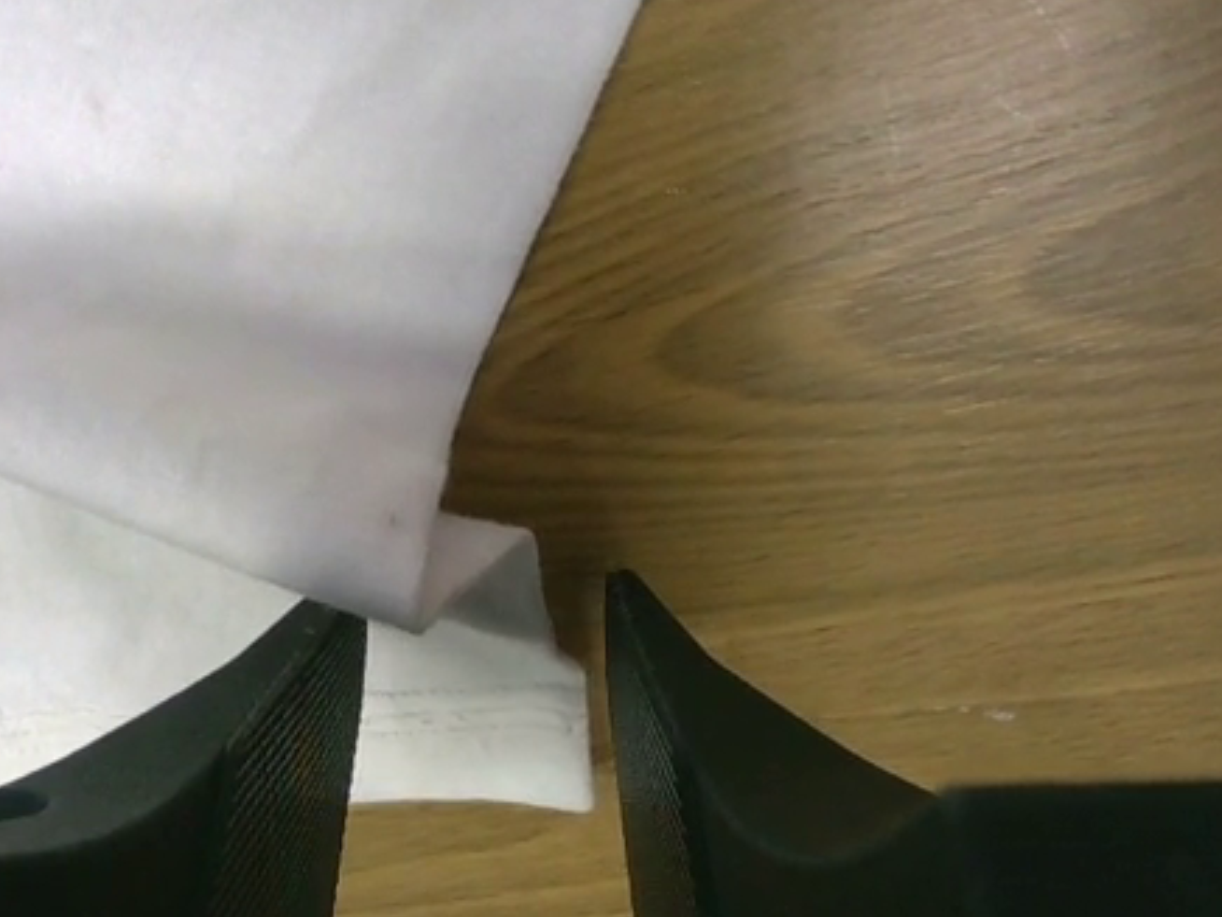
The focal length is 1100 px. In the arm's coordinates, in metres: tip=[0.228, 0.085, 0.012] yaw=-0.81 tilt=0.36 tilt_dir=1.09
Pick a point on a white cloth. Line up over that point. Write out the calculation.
White cloth: at (102, 130)
Going straight down, the gripper lands at: (478, 597)
Gap right in the picture ≈ -0.040 m
Gap up in the picture ≈ 0.062 m
Picture right, in the arm's axes = (cos(yaw), sin(yaw)) = (cos(-0.81), sin(-0.81)) = (0.689, -0.724)
Picture up, in the arm's axes = (-sin(yaw), cos(yaw)) = (0.724, 0.689)
Move = gap right · picture right + gap up · picture up = -0.040 · (0.689, -0.724) + 0.062 · (0.724, 0.689) = (0.017, 0.072) m
New position = tip + move = (0.228, 0.085) + (0.017, 0.072) = (0.245, 0.157) m
Distance to move = √(0.017² + 0.072²) = 0.074 m
Lined up already (within 0.02 m)? 0.074 ≥ 0.02, so no
